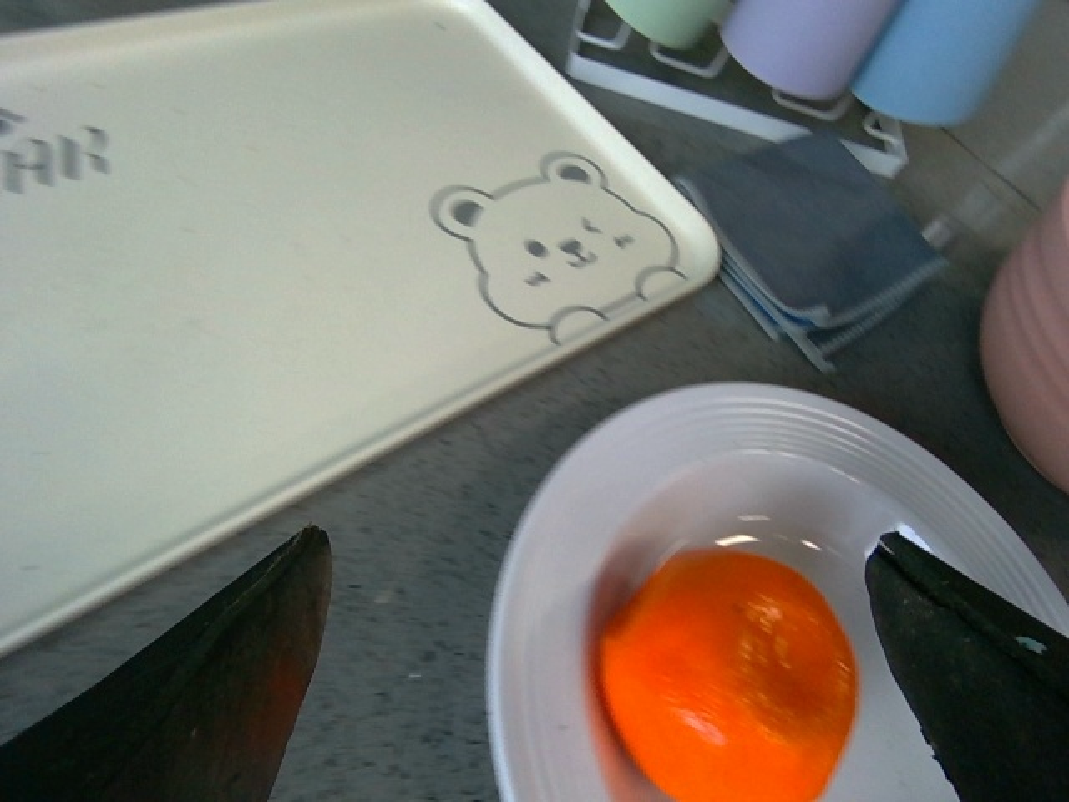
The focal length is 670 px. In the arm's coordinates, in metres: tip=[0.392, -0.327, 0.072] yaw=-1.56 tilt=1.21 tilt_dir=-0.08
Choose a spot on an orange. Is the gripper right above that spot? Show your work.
Orange: at (725, 660)
Where the gripper would land: (451, 747)
Offset right in the picture ≈ 0.061 m
Offset up in the picture ≈ 0.011 m
Picture right, in the arm's axes = (cos(yaw), sin(yaw)) = (cos(-1.56), sin(-1.56)) = (0.011, -1.000)
Picture up, in the arm's axes = (-sin(yaw), cos(yaw)) = (1.000, 0.011)
Move = offset right × picture right + offset up × picture up = 0.061 × (0.011, -1.000) + 0.011 × (1.000, 0.011) = (0.012, -0.061) m
Goal = tip + move = (0.392, -0.327) + (0.012, -0.061) = (0.404, -0.388) m
Distance to move = √(0.012² + (-0.061)²) = 0.062 m
Lined up (within 0.02 m)? 0.062 ≥ 0.02, so no
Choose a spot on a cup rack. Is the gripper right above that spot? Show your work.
Cup rack: at (695, 82)
Where the gripper would land: (451, 747)
Offset right in the picture ≈ 0.113 m
Offset up in the picture ≈ 0.374 m
Picture right, in the arm's axes = (cos(yaw), sin(yaw)) = (cos(-1.56), sin(-1.56)) = (0.011, -1.000)
Picture up, in the arm's axes = (-sin(yaw), cos(yaw)) = (1.000, 0.011)
Move = offset right × picture right + offset up × picture up = 0.113 × (0.011, -1.000) + 0.374 × (1.000, 0.011) = (0.375, -0.109) m
Goal = tip + move = (0.392, -0.327) + (0.375, -0.109) = (0.767, -0.436) m
Distance to move = √(0.375² + (-0.109)²) = 0.391 m
Lined up (within 0.02 m)? 0.391 ≥ 0.02, so no
